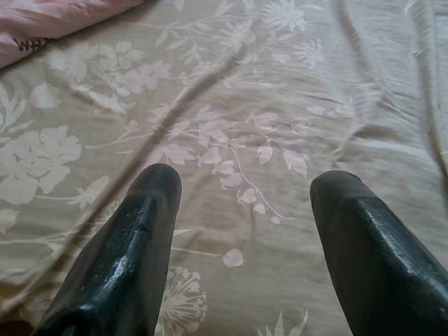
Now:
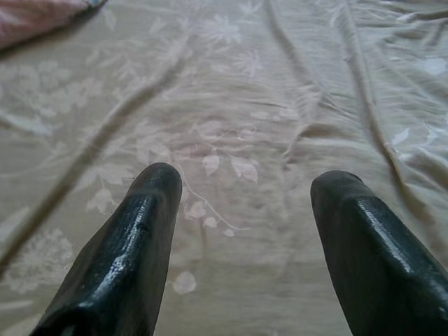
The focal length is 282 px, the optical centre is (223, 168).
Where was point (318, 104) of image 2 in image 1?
[377, 104]
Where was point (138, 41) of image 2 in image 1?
[204, 24]
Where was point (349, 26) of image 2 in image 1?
[426, 16]
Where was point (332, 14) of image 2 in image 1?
[409, 0]
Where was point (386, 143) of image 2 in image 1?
[443, 152]
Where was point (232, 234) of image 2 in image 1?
[278, 221]
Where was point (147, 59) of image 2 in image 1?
[211, 44]
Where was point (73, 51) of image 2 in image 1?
[145, 32]
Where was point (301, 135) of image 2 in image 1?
[355, 135]
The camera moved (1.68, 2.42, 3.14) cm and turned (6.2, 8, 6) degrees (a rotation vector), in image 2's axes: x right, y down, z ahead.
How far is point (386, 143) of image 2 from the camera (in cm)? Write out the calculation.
Same point in image 1: (443, 152)
Lens distortion: too large to triangulate
Depth by eye: about 35.7 cm
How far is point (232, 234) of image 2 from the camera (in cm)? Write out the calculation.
Same point in image 1: (278, 221)
Lens distortion: small
With the camera's turn undone = (278, 221) rotated by (-6.2, -8, -6) degrees = (246, 248)
Disparity in x = 246 - 232 = 14 px
Pixels from centre = 246 - 223 = 23 px
Depth = (focal length * move right - pixels from centre * move ahead) / disparity = (282 * 1.68 - 23 * 3.14) / 14 = (473.76 - 72.22) / 14 = 401.54 / 14 = 28.7 cm
